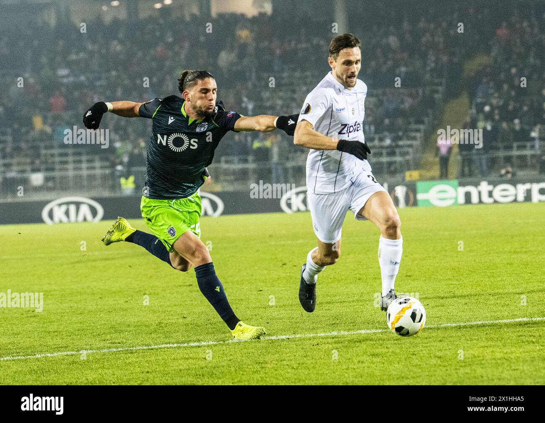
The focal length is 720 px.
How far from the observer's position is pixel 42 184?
1848 centimetres

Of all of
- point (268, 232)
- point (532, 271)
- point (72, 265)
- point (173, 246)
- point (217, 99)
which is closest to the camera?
point (173, 246)

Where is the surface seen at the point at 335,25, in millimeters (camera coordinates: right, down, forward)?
(1938, -5706, 22188)

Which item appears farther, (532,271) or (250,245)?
(250,245)

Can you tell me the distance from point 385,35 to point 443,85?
310 cm

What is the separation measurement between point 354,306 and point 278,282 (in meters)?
1.91

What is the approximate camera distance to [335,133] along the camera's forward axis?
19.1 ft

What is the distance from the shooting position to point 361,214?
5.79 metres

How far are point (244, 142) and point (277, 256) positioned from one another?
11.0 metres

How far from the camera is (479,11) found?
2495 centimetres

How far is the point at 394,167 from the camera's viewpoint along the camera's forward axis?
64.1 ft

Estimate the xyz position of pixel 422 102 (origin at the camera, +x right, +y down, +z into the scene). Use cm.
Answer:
(476, -345, 2295)

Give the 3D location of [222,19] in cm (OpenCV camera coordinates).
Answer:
(-177, -683, 2569)

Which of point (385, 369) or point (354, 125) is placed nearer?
point (385, 369)

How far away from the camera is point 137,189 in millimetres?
18484

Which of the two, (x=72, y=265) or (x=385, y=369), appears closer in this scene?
(x=385, y=369)

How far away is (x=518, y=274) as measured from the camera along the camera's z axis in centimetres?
782

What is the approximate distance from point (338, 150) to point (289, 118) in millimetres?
480

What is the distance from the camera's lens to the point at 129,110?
19.7 feet

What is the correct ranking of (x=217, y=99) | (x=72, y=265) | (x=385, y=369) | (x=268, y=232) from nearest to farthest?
(x=385, y=369) < (x=72, y=265) < (x=268, y=232) < (x=217, y=99)

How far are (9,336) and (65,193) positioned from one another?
42.1ft

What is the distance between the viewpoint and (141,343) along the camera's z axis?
5.55 metres
